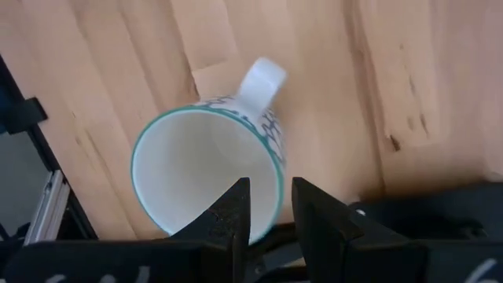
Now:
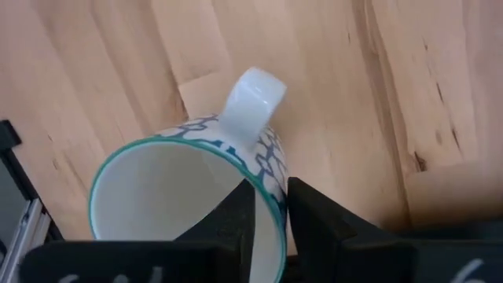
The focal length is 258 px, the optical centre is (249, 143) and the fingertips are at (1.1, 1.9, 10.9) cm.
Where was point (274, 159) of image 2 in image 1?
[275, 131]
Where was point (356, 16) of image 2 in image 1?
[345, 19]
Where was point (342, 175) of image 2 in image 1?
[329, 152]
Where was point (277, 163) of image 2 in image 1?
[277, 134]
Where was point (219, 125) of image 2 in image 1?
[234, 100]
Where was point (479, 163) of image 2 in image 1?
[441, 144]
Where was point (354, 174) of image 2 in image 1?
[339, 151]
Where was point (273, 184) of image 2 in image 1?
[275, 146]
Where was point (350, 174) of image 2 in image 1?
[335, 151]
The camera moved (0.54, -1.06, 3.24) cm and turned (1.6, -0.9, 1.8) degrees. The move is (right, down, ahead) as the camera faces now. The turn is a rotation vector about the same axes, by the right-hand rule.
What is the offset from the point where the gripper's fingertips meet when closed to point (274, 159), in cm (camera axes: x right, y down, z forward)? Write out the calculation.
In image 1: (275, 131)
Lens distortion: small
Without the rotation = (275, 131) rotated by (-1.6, 0.9, -1.8) degrees = (279, 137)
Disparity in y = 137 - 159 = -22 px
Pixels from centre = 137 - 143 = -6 px
Depth = (focal length × move down - pixels from centre × move ahead) / disparity = (258 × (-1.06) - (-6) × 3.24) / (-22) = (-273.48 - (-19.44)) / (-22) = -254.04 / (-22) = 11.5 cm
Right of the camera = (x - centre x) × depth / focal length = (274 - 249) × 11.5 / 258 = 1.1 cm
Down from the camera = (y - centre y) × depth / focal length = (159 - 143) × 11.5 / 258 = 0.7 cm
From the fingertips = (right, down, depth) - fingertips = (1.1, 0.7, 11.5) - (1.1, 1.9, 10.9) = (0.0, -1.2, 0.6) cm
Would closing now pinch that exact spot? maybe
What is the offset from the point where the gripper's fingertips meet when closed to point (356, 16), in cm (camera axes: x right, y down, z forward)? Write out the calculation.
In image 1: (345, 19)
Lens distortion: small
Without the rotation = (345, 19) rotated by (-1.6, 0.9, -1.8) degrees = (345, 24)
Disparity in x = 345 - 356 = -11 px
Pixels from centre = 345 - 249 = 96 px
Depth = (focal length × move right - pixels from centre × move ahead) / disparity = (258 × 0.54 - 96 × 3.24) / (-11) = (139.32 - 311.04) / (-11) = -171.72 / (-11) = 15.6 cm
Right of the camera = (x - centre x) × depth / focal length = (356 - 249) × 15.6 / 258 = 6.5 cm
Down from the camera = (y - centre y) × depth / focal length = (16 - 143) × 15.6 / 258 = -7.7 cm
From the fingertips = (right, down, depth) - fingertips = (6.5, -7.7, 15.6) - (1.1, 1.9, 10.9) = (5.4, -9.6, 4.7) cm
Would closing now pinch that exact spot? no
